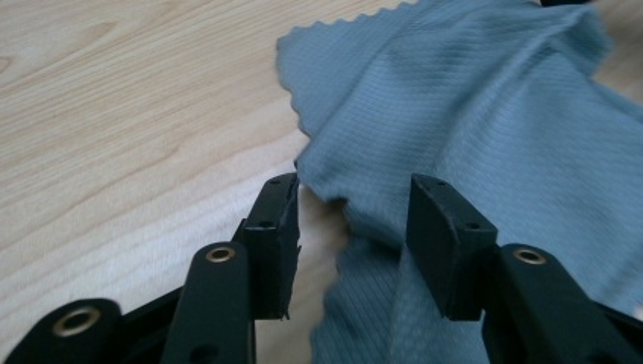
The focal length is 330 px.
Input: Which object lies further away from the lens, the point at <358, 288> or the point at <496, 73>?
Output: point at <496, 73>
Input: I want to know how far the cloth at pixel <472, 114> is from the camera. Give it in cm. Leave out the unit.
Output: 11.9
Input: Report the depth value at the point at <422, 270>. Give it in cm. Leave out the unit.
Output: 8.5
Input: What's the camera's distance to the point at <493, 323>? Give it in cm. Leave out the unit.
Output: 6.6
